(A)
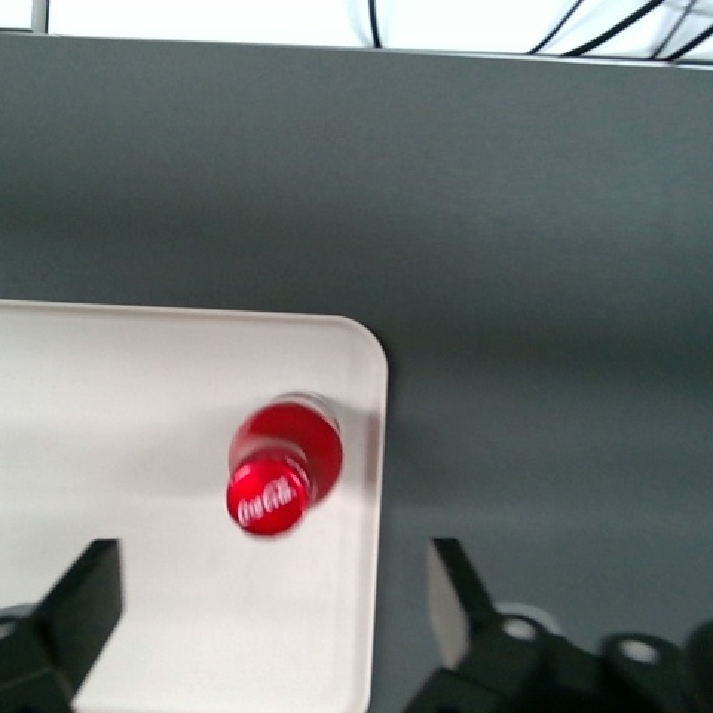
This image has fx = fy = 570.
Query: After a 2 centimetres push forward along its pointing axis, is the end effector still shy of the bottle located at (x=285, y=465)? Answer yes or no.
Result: Yes
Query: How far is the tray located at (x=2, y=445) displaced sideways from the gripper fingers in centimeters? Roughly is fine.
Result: 19 centimetres to the left
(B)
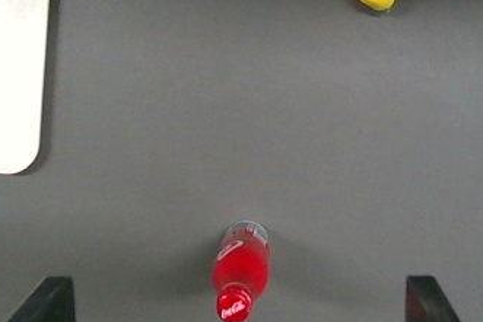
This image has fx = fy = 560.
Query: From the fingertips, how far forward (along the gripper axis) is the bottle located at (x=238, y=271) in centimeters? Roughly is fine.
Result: About 31 centimetres
